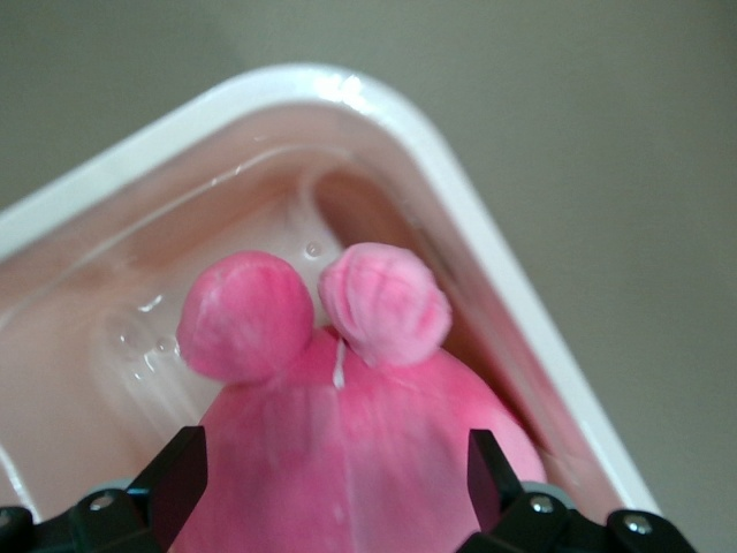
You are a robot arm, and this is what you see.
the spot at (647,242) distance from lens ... 0.33 m.
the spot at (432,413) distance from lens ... 0.19 m.
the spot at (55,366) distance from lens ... 0.25 m.
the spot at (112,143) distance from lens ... 0.28 m.
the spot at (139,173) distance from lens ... 0.15 m.
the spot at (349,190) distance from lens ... 0.28 m.
